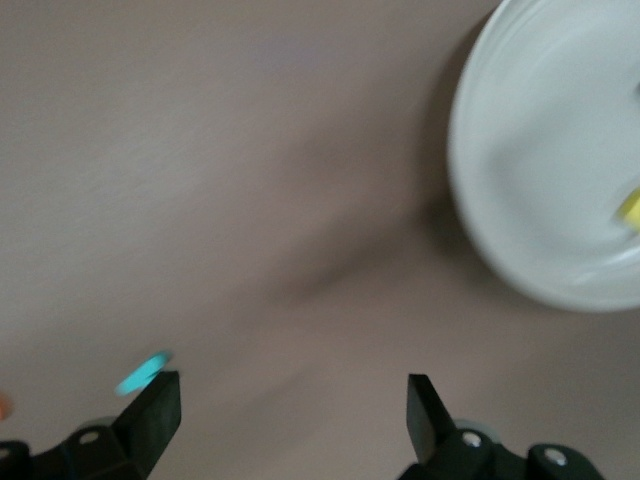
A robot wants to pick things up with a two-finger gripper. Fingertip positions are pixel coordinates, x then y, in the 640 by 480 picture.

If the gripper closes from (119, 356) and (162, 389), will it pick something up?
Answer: Yes

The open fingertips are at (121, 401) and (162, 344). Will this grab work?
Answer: No

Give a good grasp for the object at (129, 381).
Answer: [[124, 357], [159, 387]]

